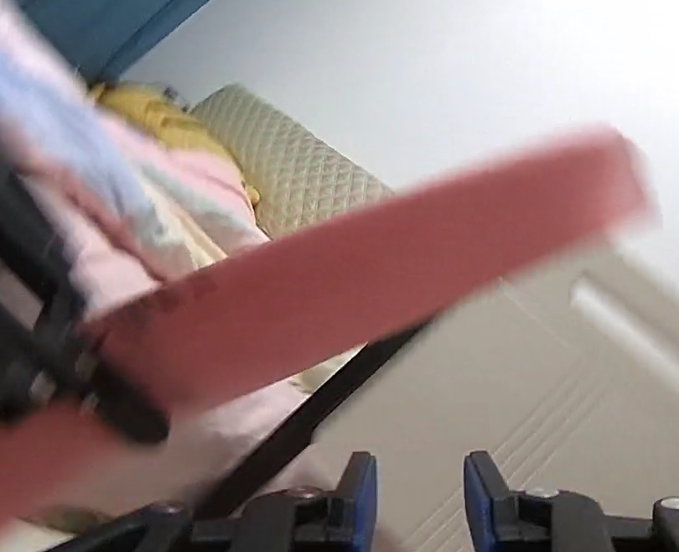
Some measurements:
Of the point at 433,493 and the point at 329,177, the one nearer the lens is the point at 433,493.
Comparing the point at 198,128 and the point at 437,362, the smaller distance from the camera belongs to the point at 437,362.
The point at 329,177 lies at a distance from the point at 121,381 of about 172.5 centimetres.
